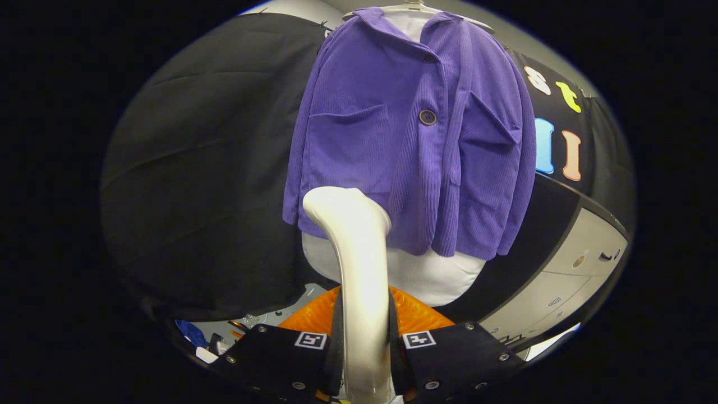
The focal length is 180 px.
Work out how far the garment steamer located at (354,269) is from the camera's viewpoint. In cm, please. 11.3 centimetres
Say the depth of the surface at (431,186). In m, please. 0.173 metres
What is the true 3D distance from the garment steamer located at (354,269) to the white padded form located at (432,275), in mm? 153 millimetres
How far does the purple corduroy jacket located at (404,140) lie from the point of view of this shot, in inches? 7.8 inches
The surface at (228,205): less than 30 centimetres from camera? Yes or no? No
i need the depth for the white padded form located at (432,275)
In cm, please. 21.9 centimetres
